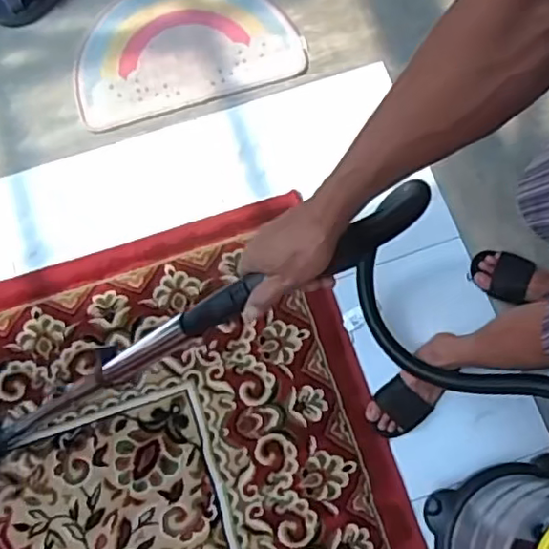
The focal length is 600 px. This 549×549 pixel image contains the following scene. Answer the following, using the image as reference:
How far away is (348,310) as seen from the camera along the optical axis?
1.28 metres

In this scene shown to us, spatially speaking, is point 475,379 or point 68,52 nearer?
point 475,379

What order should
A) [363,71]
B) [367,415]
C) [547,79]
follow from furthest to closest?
1. [363,71]
2. [367,415]
3. [547,79]

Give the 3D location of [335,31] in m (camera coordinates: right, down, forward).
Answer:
(0.148, -0.583, 1.425)

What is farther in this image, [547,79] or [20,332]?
[20,332]

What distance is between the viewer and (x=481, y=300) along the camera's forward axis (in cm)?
126.6

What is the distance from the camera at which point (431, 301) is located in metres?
1.29

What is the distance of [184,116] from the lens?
138.1cm

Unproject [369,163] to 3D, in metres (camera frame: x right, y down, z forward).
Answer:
(0.082, -0.095, 0.512)

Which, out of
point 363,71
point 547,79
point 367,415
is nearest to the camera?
point 547,79

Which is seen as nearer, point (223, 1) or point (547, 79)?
point (547, 79)

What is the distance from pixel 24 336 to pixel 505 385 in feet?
3.08

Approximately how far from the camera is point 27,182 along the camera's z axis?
1.34 meters

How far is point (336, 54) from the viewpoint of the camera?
1409mm

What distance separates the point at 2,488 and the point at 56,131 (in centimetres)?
75.4

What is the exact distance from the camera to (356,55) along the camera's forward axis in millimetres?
1402

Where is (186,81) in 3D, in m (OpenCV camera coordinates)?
(-0.201, -0.445, 1.392)

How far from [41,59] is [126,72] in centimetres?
19.6

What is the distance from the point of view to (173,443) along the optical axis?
1.22 m

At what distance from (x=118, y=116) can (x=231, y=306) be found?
88.0cm

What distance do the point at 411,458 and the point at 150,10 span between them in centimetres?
115.8

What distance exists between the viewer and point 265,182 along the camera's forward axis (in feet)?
4.39

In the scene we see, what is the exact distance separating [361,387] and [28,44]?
106.6 centimetres
